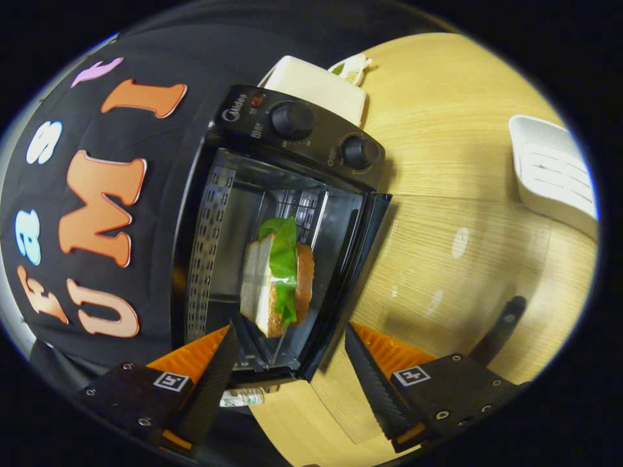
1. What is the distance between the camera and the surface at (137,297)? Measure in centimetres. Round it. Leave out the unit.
49
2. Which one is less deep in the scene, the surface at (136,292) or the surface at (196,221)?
surface at (196,221)
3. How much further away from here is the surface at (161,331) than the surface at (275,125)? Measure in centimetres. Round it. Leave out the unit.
42
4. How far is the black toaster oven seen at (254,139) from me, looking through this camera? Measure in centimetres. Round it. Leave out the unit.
12
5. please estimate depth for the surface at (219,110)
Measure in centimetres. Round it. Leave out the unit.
11
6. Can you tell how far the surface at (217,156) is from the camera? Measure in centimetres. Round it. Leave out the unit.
12
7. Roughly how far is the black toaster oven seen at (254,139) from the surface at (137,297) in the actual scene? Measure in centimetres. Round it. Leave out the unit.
71
